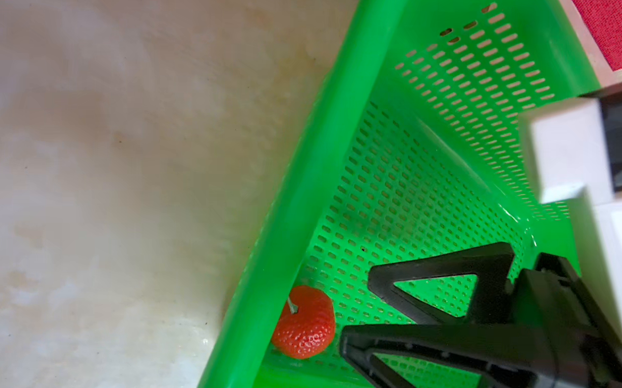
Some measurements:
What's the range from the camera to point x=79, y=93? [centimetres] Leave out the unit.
16.1
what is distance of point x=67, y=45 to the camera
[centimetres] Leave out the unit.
15.8
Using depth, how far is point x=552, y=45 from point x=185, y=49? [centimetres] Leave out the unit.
18.8
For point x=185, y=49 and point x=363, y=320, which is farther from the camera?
point x=363, y=320
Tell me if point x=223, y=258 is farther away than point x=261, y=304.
yes
